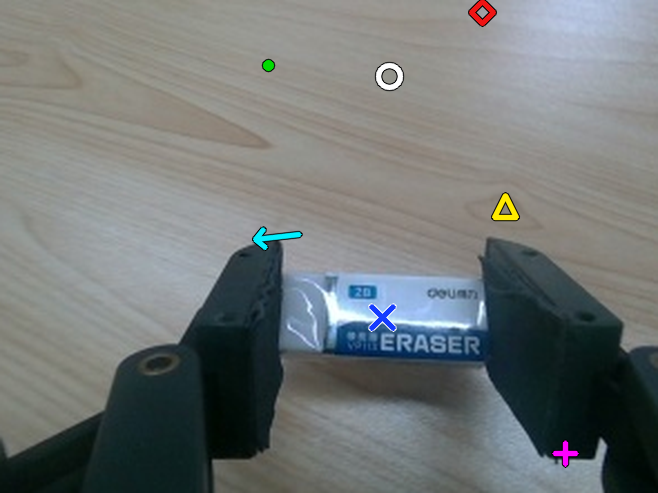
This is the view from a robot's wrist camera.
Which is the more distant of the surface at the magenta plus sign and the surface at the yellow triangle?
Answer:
surface at the yellow triangle
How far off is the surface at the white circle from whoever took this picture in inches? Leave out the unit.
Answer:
6.4
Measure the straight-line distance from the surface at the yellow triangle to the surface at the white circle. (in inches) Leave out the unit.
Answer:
2.3
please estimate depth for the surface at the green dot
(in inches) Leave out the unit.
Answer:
6.6
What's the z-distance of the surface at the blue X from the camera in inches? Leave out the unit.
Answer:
3.3
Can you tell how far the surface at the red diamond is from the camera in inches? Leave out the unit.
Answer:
6.9
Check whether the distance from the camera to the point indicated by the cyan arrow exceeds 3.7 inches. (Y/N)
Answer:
Y
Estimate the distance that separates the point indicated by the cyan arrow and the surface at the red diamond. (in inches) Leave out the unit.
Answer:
4.7
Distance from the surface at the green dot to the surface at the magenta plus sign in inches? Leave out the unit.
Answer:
5.7
